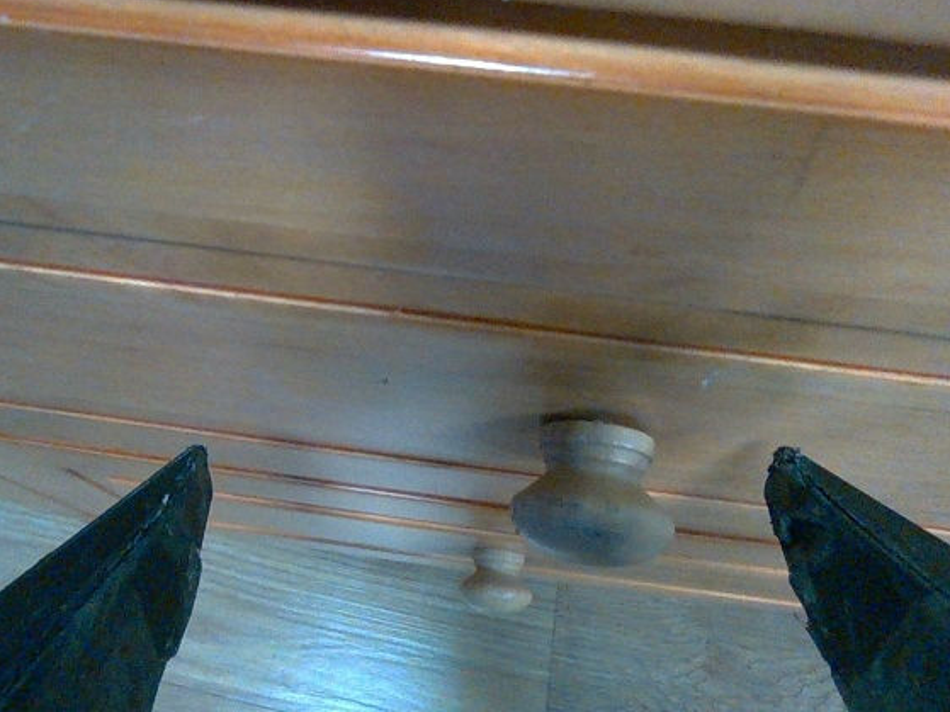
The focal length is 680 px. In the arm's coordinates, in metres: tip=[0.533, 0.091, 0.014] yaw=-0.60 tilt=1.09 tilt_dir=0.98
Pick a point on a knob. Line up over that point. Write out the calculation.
Knob: at (593, 491)
Where the gripper would land: (443, 669)
Offset right in the picture ≈ 0.017 m
Offset up in the picture ≈ -0.004 m
Picture right, in the arm's axes = (cos(yaw), sin(yaw)) = (cos(-0.60), sin(-0.60)) = (0.825, -0.565)
Picture up, in the arm's axes = (-sin(yaw), cos(yaw)) = (0.565, 0.825)
Move = offset right * picture right + offset up * picture up = 0.017 * (0.825, -0.565) + (-0.004) * (0.565, 0.825) = (0.012, -0.013) m
Target = tip + move = (0.533, 0.091) + (0.012, -0.013) = (0.545, 0.078) m
Length of the move = sqrt(0.012^2 + (-0.013)^2) = 0.018 m
Lined up before the move (within 0.02 m)? 0.018 < 0.02, so yes
